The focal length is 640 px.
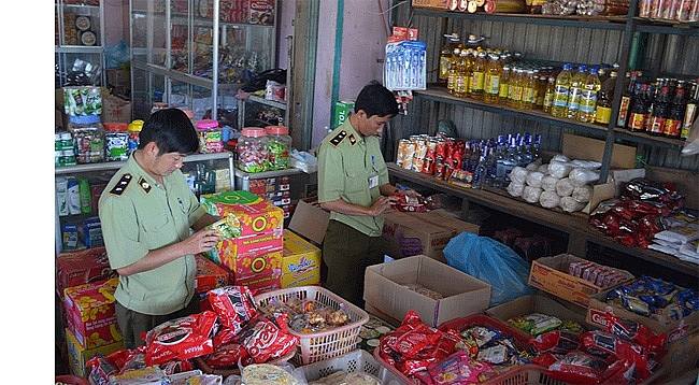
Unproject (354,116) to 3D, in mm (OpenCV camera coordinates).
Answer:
(27, -427, 3619)

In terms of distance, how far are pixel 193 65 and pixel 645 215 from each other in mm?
4387

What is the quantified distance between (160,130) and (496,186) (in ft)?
9.23

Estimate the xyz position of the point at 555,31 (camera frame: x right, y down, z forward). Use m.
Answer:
(1.52, -1.18, 4.73)

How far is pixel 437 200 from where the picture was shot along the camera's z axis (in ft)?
16.1

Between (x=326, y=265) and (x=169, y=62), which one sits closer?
(x=326, y=265)

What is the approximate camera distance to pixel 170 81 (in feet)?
21.9

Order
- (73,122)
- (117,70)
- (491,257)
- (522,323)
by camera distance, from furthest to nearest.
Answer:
1. (117,70)
2. (73,122)
3. (491,257)
4. (522,323)

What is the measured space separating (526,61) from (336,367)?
3.32 m

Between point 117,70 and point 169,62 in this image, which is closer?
point 169,62

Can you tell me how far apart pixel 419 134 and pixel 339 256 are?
83.9 inches

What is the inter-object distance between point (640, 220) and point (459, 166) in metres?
1.49

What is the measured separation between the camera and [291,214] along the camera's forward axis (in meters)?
4.68

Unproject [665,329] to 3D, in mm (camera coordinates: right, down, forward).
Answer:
(1298, 564, 2643)

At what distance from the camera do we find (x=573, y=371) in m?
2.36

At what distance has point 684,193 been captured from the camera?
4039 millimetres

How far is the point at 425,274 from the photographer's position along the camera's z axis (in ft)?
10.8

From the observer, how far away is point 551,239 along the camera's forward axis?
477cm

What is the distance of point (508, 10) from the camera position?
4.45 metres

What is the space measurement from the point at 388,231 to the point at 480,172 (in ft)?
2.93

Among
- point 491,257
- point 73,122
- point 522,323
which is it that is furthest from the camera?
point 73,122

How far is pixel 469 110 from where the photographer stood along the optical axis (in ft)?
17.7
